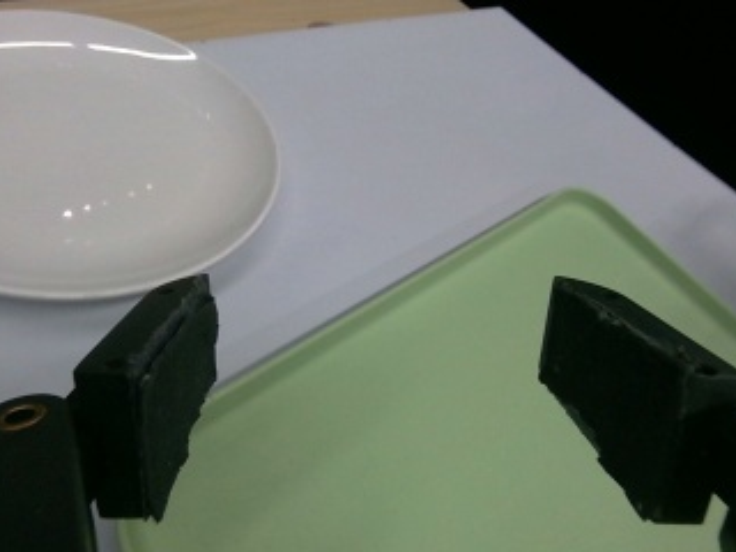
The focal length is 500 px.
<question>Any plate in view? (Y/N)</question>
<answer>Y.</answer>
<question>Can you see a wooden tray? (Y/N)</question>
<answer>N.</answer>
